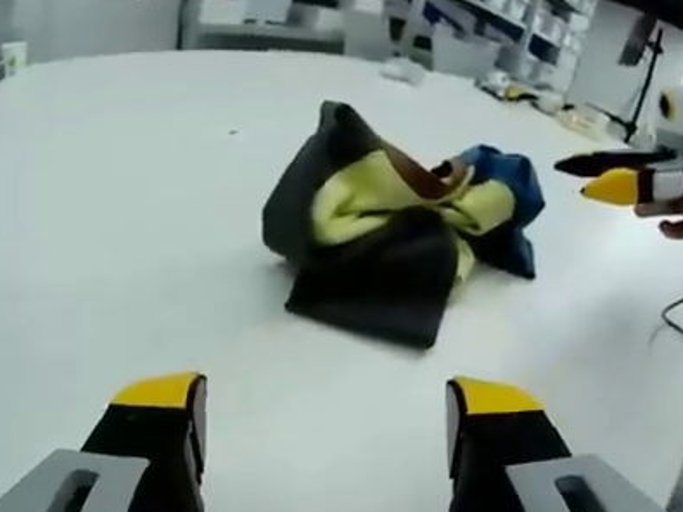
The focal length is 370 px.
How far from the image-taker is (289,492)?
0.15 m

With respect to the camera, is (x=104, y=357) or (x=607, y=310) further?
(x=607, y=310)

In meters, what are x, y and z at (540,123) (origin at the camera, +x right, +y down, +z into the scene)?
(0.634, -0.400, 0.983)

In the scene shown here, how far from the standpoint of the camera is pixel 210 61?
73.5cm

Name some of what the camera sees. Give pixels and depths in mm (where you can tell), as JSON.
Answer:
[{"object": "white table", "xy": [51, 218], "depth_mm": 244}, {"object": "cable", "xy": [668, 312]}, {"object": "crumpled garment", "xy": [396, 225], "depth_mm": 260}]

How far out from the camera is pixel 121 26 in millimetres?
1748

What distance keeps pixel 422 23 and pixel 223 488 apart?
3443 mm

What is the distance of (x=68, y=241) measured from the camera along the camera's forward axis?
0.763ft

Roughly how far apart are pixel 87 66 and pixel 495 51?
11.078 ft

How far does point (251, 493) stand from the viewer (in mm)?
146

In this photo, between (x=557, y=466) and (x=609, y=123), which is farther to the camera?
(x=609, y=123)

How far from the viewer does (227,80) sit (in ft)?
2.05

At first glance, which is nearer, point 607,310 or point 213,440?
point 213,440

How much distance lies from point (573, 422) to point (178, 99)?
63.5cm

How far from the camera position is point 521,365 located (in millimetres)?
241

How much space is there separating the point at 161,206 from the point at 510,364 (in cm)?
31.0

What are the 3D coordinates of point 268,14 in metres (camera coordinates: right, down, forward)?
(-0.459, -1.516, 1.930)

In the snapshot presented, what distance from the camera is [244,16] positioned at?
1.85 m
